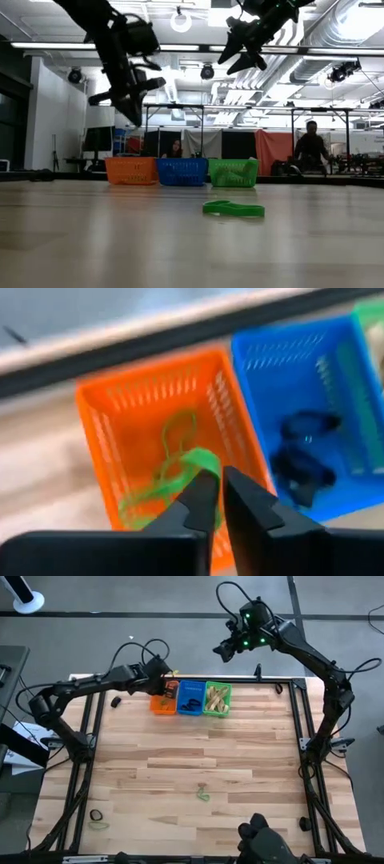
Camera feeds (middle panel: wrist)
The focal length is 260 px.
Input: How far off is pixel <238, 331> from whoever took this picture?
Output: 10.4 inches
Input: What's the distance to pixel <303, 319> from the camera position?
Output: 11.0 inches
Input: distance from camera to the orange basket located at <140, 431>?
Output: 9.4 inches
Input: Which one is more distant from the lens: pixel <215, 556> or pixel <349, 477>?
Output: Pixel <349, 477>
Input: Which one is deeper in the image, pixel <199, 493> or pixel <26, 502>?
Output: Pixel <26, 502>
Input: Pixel <340, 349>: less than 4.8 inches from camera?
Output: No
